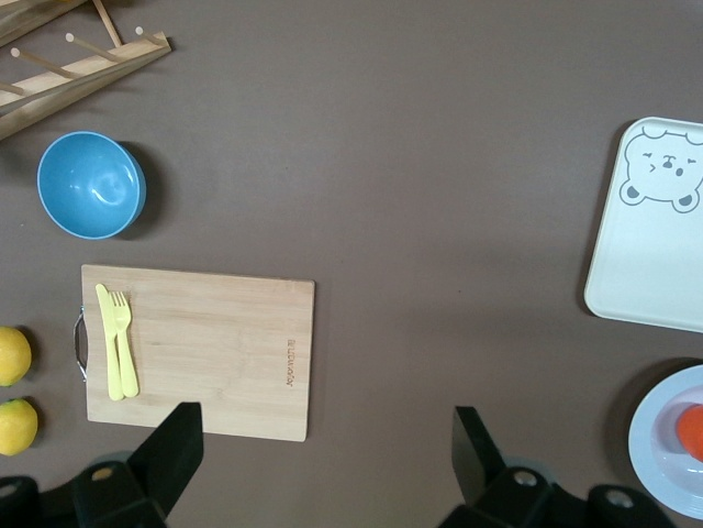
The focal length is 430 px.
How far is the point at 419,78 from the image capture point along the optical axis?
0.554 meters

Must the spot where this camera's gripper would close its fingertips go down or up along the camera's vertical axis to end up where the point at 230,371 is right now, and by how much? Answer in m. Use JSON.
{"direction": "down", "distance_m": 0.085}

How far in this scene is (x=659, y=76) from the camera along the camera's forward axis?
0.542 meters

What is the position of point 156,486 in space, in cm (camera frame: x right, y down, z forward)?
(-5.5, 6.0, 11.6)

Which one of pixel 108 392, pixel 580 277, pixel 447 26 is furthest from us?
pixel 108 392

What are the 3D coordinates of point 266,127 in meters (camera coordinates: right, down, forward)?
(-0.119, -0.190, 0.570)

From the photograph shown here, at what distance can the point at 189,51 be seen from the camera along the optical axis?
55.9cm

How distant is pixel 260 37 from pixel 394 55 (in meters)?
0.177

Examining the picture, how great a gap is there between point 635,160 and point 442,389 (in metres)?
0.405

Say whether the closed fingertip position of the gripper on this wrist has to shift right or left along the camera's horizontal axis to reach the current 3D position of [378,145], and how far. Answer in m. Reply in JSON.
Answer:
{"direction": "right", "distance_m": 0.042}

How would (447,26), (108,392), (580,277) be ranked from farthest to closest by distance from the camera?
(108,392)
(580,277)
(447,26)

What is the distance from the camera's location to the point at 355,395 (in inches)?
24.48

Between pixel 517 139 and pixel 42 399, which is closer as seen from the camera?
pixel 517 139

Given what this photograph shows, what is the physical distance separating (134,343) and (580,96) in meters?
0.698

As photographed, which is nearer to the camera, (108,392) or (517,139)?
(517,139)

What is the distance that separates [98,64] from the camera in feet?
1.748

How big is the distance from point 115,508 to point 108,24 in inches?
25.65

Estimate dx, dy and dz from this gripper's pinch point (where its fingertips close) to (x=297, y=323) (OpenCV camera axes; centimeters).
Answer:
(-7.0, 1.5, 43.0)

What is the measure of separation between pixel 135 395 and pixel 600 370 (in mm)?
672

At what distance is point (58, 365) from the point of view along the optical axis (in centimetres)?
63.1

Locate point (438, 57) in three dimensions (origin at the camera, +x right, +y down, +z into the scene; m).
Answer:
(0.109, -0.273, 0.549)

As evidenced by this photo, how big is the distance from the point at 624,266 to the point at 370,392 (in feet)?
1.289

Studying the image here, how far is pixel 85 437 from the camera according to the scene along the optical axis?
0.648 m

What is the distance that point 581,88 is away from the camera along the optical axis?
54.8 cm

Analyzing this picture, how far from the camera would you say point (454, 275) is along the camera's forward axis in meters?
0.591

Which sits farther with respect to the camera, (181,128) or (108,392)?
(108,392)

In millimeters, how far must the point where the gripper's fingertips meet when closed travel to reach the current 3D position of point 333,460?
525
